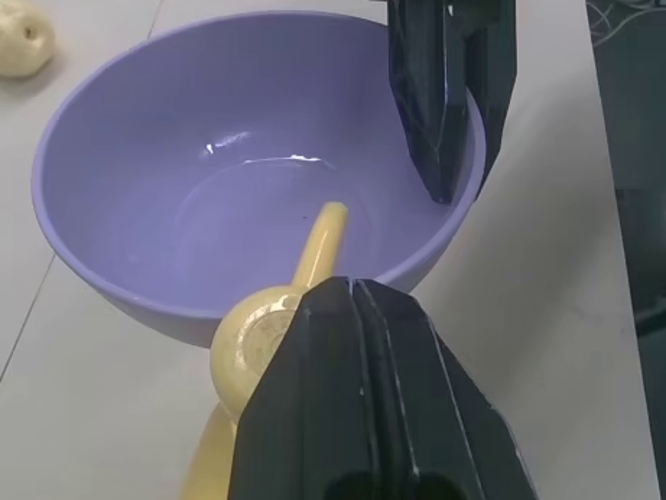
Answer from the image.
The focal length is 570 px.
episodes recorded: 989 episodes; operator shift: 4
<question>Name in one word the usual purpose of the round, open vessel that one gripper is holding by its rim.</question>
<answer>Holding</answer>
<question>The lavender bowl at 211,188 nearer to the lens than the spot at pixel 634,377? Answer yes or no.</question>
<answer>yes</answer>
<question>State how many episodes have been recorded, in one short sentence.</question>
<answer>989 episodes have been recorded.</answer>
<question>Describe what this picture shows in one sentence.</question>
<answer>Dark gripper fingers hold the rim of a purple bowl on a pale surface, while another dark gripper in the foreground is next to a yellow object with a rounded body and a narrow spout-like end.</answer>
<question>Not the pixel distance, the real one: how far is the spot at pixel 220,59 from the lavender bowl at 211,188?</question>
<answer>Somewhere around 5 cm.</answer>
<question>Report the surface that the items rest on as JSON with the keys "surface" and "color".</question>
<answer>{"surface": "tabletop", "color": "off-white"}</answer>
